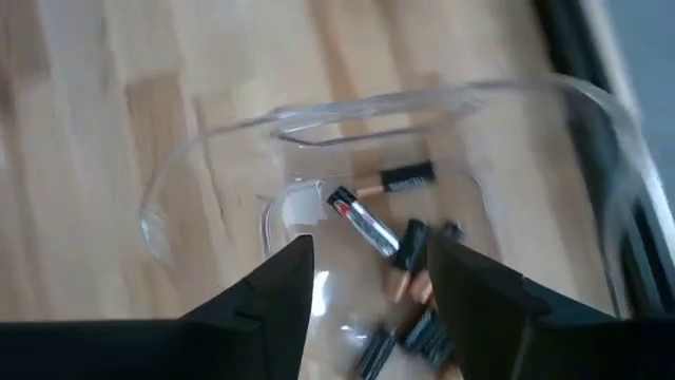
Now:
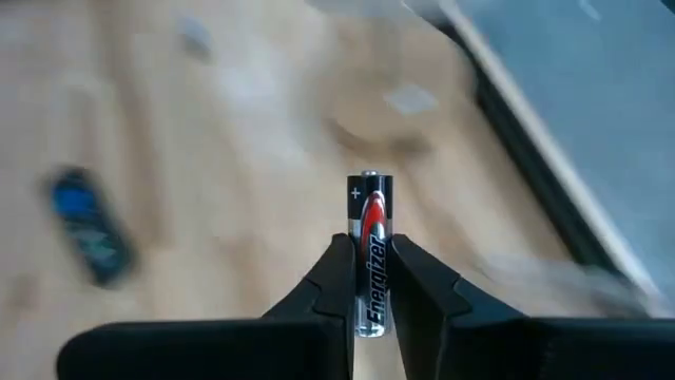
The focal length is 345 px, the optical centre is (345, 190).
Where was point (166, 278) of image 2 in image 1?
[63, 140]
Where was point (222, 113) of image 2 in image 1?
out of view
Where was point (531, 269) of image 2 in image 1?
[530, 169]
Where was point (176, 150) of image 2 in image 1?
out of view
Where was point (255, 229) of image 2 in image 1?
[184, 86]
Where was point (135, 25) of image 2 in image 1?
out of view
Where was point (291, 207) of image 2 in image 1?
[234, 60]
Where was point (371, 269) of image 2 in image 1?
moved
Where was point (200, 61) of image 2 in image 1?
out of view
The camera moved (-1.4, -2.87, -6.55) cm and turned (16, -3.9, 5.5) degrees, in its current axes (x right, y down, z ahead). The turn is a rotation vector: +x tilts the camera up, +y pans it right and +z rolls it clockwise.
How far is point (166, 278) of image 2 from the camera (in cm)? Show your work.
Same point in image 1: (63, 140)
Lens distortion: small
Corrected for the turn = (63, 140) rotated by (-16, 3.9, -5.5) degrees = (99, 262)
Parallax in x = 99 - 166 = -67 px
Pixels from centre = 99 - 345 = -246 px
Depth = (focal length * move right - pixels from centre * move ahead) / parallax = (345 * (-1.4) - (-246) * (-6.55)) / (-67) = (-483 - 1611.3) / (-67) = -2094.3 / (-67) = 31.3 cm
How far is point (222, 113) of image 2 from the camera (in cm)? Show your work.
Same point in image 1: out of view, so can't triangulate
Depth: about 35.8 cm
